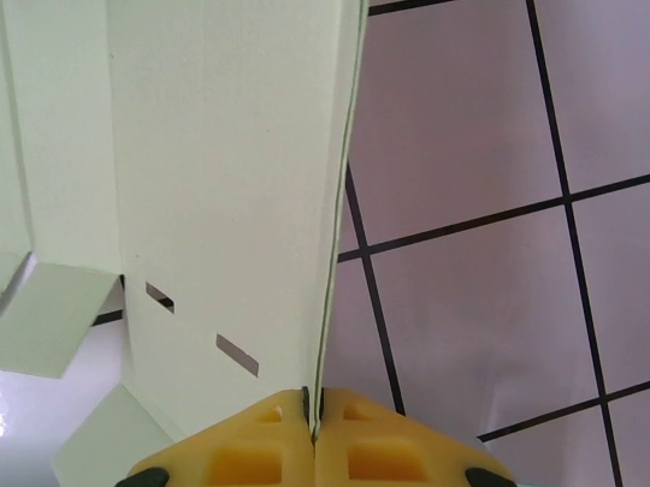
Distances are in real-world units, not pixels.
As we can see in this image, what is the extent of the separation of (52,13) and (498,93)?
0.600 ft

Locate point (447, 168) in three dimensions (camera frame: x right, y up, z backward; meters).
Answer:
(0.054, 0.033, -0.214)

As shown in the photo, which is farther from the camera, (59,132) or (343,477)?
(59,132)

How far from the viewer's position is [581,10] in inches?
8.72

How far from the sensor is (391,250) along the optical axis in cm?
21.1

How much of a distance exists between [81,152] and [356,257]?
4.67 inches

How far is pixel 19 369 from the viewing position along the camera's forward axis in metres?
0.157

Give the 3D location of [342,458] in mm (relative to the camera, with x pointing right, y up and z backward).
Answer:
(2, -30, -66)

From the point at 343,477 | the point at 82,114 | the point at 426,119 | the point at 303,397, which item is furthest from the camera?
the point at 426,119

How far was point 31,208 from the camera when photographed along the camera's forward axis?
7.04 inches

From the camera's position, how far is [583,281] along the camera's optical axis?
0.229 metres

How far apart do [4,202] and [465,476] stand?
7.41 inches

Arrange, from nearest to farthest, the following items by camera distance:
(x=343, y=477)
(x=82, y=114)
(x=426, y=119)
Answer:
1. (x=343, y=477)
2. (x=82, y=114)
3. (x=426, y=119)

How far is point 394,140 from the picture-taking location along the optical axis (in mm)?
209

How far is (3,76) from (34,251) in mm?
67

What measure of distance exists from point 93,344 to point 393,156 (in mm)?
149

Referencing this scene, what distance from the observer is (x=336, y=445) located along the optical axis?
0.227 ft

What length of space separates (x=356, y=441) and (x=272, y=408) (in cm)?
1.8

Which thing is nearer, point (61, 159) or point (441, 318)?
point (61, 159)

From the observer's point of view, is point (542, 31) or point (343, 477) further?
point (542, 31)

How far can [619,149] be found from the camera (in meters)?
0.229

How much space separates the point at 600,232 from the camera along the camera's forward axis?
0.753ft

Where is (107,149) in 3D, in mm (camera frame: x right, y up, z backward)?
(-83, 36, -178)
